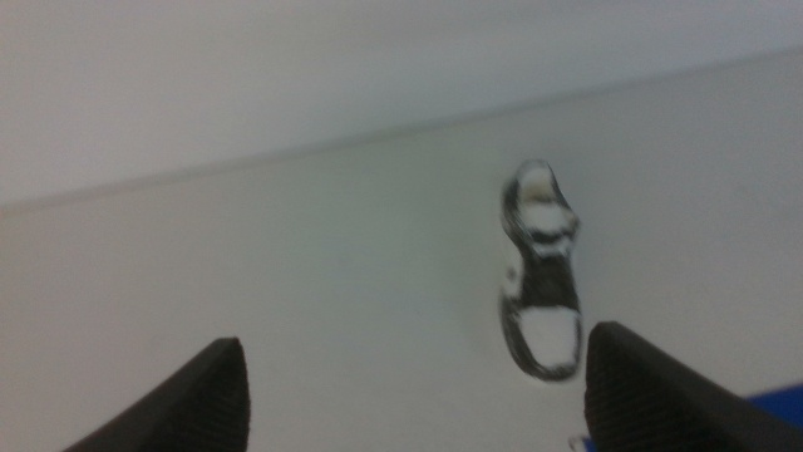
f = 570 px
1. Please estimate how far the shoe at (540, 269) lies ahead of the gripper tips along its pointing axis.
9.5in more.
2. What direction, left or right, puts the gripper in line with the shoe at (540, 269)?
The answer is right.
